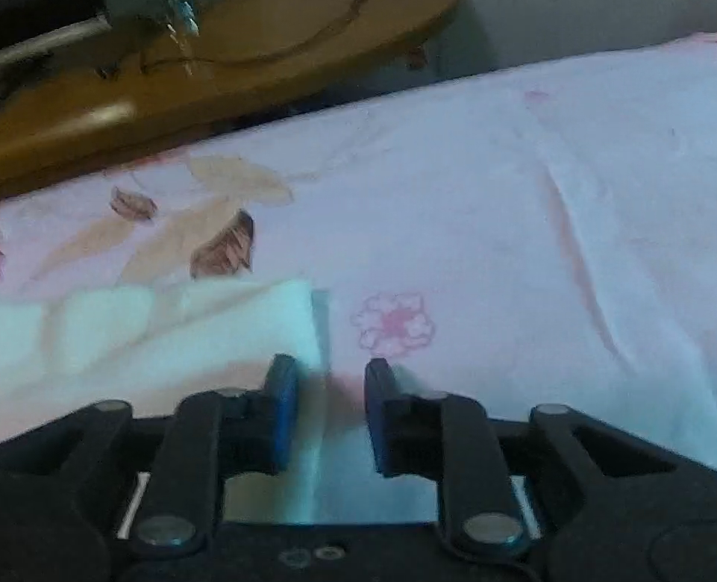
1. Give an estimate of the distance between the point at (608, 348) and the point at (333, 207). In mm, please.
Best guess: 121 mm.
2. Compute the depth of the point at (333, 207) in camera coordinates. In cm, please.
It's roughly 22.4 cm from the lens.
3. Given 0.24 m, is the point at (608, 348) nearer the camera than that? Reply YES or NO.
YES.
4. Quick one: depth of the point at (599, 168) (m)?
Around 0.225 m.
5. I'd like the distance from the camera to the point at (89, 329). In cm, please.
It's about 18.3 cm away.
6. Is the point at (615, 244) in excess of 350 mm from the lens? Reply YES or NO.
NO.
